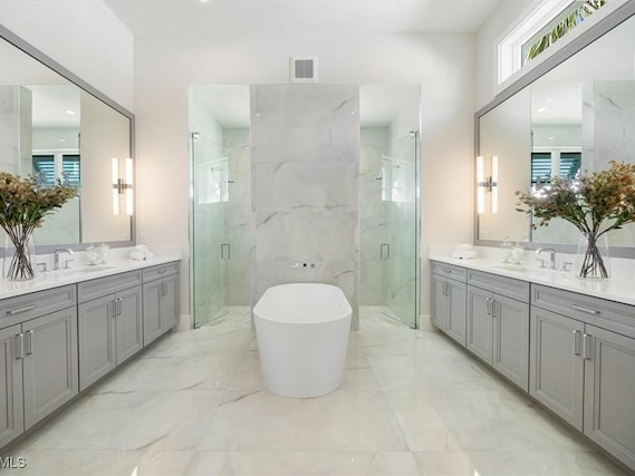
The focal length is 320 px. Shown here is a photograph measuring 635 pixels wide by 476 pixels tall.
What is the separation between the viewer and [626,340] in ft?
5.14

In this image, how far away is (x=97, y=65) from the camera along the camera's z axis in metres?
3.17

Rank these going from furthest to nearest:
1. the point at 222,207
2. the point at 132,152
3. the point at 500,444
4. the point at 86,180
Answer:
the point at 222,207 > the point at 132,152 > the point at 86,180 > the point at 500,444

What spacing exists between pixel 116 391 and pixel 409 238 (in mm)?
3392

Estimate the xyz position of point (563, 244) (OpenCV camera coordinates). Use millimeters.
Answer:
(1957, 53, 2656)

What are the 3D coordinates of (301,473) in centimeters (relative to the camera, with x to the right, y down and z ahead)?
(-8, 116, 158)

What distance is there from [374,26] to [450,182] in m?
1.98

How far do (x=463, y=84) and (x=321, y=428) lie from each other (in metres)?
3.97

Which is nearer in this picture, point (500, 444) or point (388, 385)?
point (500, 444)

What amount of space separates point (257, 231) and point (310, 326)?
1.80m

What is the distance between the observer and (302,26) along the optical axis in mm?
3648

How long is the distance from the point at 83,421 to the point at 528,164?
3.99 meters

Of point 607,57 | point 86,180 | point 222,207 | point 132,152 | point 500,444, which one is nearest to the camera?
point 500,444

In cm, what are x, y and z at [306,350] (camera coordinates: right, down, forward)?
(-8, 78, 225)

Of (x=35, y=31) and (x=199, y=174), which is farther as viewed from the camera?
(x=199, y=174)

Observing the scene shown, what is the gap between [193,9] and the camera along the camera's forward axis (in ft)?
10.9

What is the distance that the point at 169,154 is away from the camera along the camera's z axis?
12.5ft

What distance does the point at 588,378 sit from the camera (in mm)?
1753

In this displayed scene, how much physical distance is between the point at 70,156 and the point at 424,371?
3.56 meters

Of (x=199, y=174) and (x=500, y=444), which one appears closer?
(x=500, y=444)

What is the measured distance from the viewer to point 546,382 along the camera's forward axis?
2.07 metres

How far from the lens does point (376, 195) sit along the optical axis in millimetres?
4782

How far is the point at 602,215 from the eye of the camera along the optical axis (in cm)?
212
